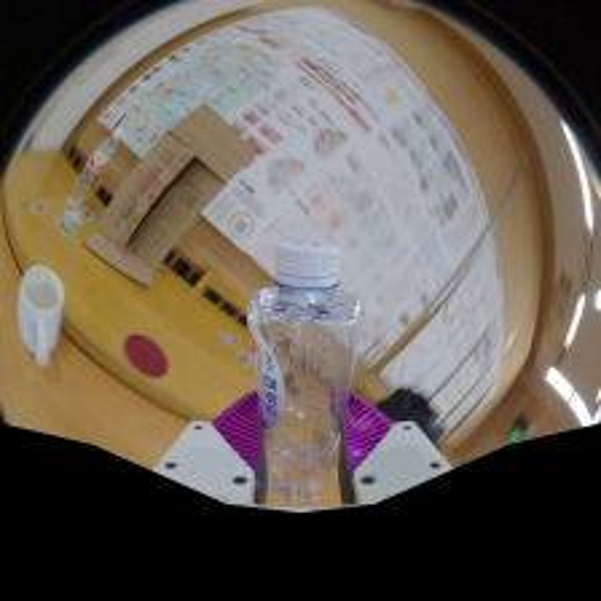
When the spot at (x=154, y=371) and the spot at (x=210, y=197) are compared by distance to the camera, the closer is the spot at (x=154, y=371).
The distance between the lens and the spot at (x=138, y=237) is 49cm.
In terms of distance to the camera, between the spot at (x=210, y=277) and the spot at (x=175, y=449) the larger belongs to the spot at (x=210, y=277).
The 3D distance between the spot at (x=154, y=371) and the spot at (x=344, y=173) comes to 80cm.
The real-world distance between the spot at (x=210, y=197) and the spot at (x=175, y=449) is approximately 57cm.
Of the spot at (x=344, y=173) and the spot at (x=186, y=197), the more remote from the camera is the spot at (x=344, y=173).
